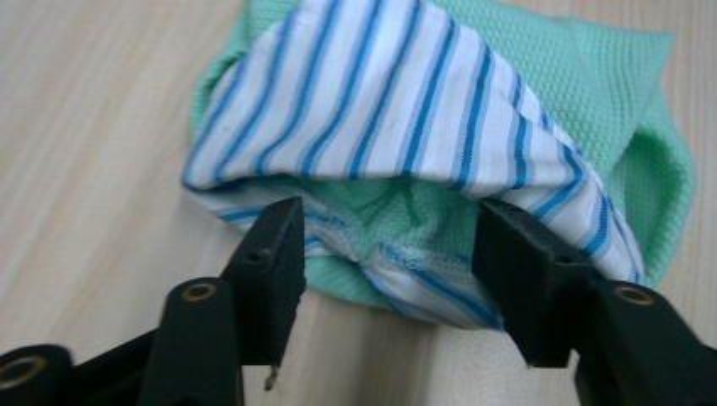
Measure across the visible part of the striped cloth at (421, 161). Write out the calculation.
Real size ≈ 13.0 cm
Endpoints: (235, 64), (644, 278)
Apparent size = sqrt((644 - 235)^2 + (278 - 64)^2) = 462 px
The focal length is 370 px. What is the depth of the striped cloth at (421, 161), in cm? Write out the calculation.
Distance = focal length * real size / apparent size = 370 * 13.0 / 462 = 10.4 cm
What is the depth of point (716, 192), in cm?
14.3
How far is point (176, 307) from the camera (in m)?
0.063
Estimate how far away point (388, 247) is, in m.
0.119
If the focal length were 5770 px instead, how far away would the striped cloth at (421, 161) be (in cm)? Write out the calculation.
Distance = focal length * real size / apparent size = 5770 * 13.0 / 462 = 162.4 cm
